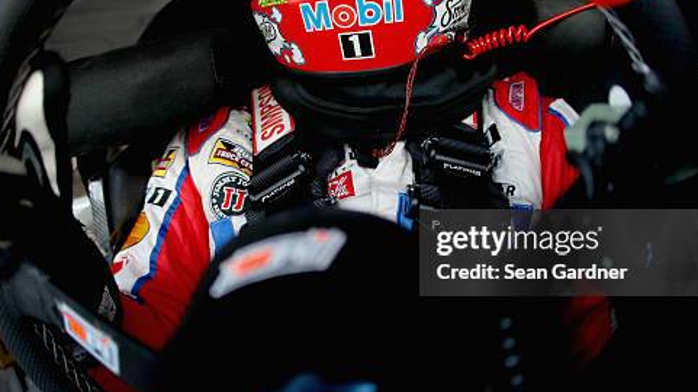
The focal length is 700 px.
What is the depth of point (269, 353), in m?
0.437
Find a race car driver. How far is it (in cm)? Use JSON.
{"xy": [344, 96], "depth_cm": 81.7}
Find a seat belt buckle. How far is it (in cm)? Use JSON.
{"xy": [457, 158], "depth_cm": 83.0}
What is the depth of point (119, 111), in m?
0.823
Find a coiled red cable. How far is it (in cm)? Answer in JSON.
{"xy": [475, 52], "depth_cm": 79.0}
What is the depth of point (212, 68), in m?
0.857
